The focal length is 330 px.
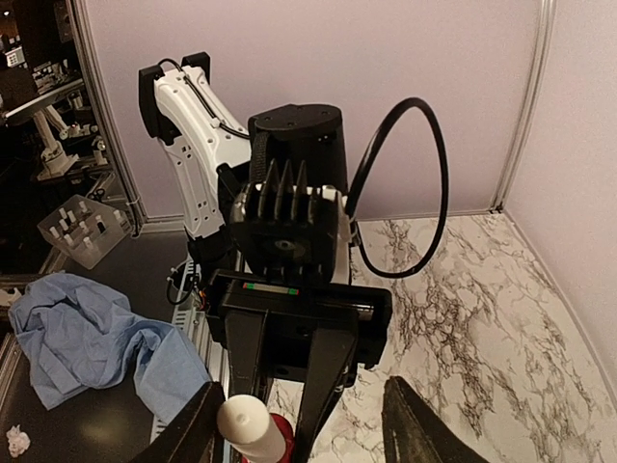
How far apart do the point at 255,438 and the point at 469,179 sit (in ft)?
3.03

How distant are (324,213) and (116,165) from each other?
0.79m

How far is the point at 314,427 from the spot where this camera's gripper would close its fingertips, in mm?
47

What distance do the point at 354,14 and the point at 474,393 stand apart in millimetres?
737

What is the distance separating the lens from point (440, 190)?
2.810 ft

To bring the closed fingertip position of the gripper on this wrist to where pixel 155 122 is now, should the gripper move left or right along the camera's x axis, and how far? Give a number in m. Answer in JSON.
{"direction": "left", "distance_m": 0.192}

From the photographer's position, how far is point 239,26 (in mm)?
573

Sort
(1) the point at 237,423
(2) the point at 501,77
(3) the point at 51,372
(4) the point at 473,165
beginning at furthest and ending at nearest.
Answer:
1. (4) the point at 473,165
2. (2) the point at 501,77
3. (3) the point at 51,372
4. (1) the point at 237,423

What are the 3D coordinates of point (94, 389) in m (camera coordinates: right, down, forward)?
(-0.374, 0.293, 0.478)

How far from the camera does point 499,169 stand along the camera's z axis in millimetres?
822

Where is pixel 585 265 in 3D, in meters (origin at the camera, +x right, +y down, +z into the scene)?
(0.623, 0.081, 0.536)

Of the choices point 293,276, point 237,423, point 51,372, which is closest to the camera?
point 237,423

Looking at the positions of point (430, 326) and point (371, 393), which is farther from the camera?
point (430, 326)

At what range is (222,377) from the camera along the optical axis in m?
0.52

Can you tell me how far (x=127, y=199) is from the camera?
784 mm

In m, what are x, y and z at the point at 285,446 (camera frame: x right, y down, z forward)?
(-0.006, 0.085, 0.111)

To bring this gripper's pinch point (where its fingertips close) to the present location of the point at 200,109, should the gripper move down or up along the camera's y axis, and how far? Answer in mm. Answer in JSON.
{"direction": "up", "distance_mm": 186}

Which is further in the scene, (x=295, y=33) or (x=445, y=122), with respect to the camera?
(x=445, y=122)

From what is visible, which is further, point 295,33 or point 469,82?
point 469,82

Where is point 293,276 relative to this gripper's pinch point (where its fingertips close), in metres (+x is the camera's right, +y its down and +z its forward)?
(-0.004, -0.031, 0.049)

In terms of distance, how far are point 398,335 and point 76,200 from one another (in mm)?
955

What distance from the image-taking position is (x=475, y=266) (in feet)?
2.23

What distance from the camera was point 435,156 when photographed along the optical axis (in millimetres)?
789

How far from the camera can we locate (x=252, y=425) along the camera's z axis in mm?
78

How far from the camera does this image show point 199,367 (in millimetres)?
473

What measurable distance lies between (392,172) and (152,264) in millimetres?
626

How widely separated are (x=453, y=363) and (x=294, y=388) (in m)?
0.28
